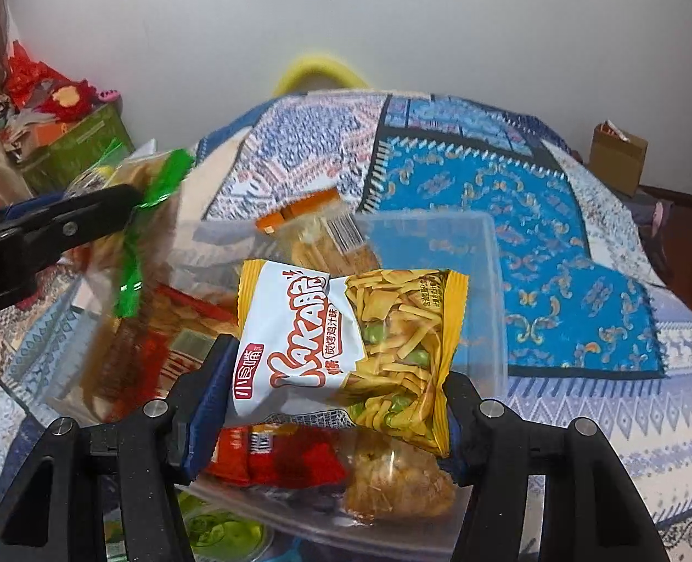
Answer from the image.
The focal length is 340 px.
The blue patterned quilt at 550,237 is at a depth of 0.27 m.
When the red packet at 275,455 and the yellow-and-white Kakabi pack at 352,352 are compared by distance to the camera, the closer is the yellow-and-white Kakabi pack.
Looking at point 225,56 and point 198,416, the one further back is point 225,56.
